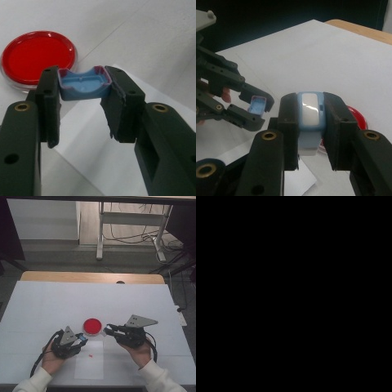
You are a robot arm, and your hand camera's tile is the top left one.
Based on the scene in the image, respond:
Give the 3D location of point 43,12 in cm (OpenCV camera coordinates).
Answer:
(-7.7, -12.2, 24.3)

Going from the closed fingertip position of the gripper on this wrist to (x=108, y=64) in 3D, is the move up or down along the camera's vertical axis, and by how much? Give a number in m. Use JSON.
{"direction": "up", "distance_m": 0.032}

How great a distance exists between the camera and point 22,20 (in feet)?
0.755

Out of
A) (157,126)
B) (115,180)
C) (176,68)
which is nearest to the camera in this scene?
(157,126)

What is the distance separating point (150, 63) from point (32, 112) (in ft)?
0.539

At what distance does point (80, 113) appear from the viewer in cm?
15.8

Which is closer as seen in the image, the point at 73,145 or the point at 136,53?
the point at 73,145

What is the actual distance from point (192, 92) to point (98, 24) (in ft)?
0.452

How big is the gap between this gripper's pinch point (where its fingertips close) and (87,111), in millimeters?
55

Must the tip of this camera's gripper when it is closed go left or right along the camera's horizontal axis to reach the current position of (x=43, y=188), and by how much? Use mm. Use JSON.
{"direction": "left", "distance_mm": 26}

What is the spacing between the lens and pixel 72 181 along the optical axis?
0.126 meters

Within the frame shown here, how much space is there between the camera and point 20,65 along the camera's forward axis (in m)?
0.166

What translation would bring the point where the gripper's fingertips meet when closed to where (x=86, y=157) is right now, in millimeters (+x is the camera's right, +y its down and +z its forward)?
(3, 50, 30)

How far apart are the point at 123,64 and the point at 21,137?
160 millimetres

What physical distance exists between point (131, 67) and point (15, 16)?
0.176 meters

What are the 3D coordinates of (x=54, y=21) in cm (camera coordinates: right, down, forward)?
(-5.9, -10.3, 23.2)

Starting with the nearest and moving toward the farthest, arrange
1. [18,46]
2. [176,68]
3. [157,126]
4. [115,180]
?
[157,126] < [115,180] < [18,46] < [176,68]

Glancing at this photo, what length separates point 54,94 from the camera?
0.227 ft

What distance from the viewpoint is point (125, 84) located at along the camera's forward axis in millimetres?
75

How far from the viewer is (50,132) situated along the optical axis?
72 mm

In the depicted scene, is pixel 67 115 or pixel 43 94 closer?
pixel 43 94

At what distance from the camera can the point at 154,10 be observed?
26.3 centimetres

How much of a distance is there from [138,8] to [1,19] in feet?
0.638

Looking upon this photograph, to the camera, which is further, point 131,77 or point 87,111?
point 131,77

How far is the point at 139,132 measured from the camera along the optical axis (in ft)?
0.242

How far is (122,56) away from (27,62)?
104mm

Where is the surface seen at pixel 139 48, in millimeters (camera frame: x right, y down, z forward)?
(46, -57, 214)
